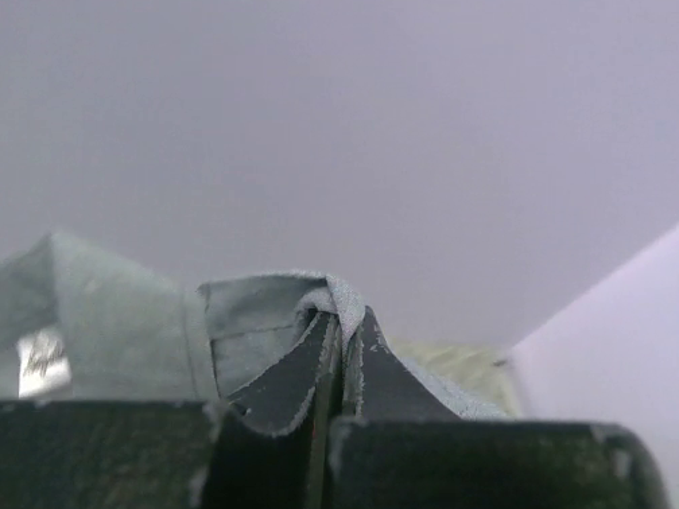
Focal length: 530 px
whats closer to the camera point (x=134, y=146) or point (x=189, y=259)
point (x=134, y=146)

Which is nearer to us in this shot, point (x=291, y=127) or point (x=609, y=412)?
point (x=291, y=127)

Length of the straight line joining point (x=609, y=412) and point (x=608, y=54) (millimetres)? No need to be exact.
575

Could you estimate how far point (x=608, y=54) is from the camera (millimetres)? No need to be exact.
451

